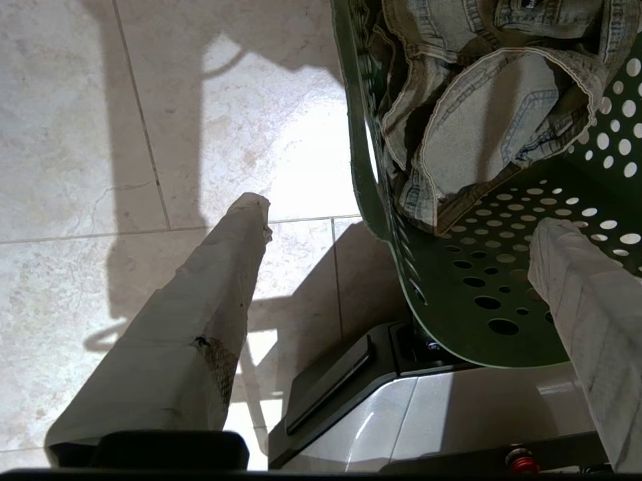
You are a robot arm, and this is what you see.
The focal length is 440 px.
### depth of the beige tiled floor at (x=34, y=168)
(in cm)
54.5 cm.

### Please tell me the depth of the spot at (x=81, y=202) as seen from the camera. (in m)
0.559 m.

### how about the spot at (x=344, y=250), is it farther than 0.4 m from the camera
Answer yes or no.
Yes.

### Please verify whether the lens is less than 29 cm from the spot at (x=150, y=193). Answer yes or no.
No.

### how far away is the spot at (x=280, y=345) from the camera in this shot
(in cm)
63.3 cm.

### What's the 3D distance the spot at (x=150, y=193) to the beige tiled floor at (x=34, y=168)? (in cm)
13.3 cm.

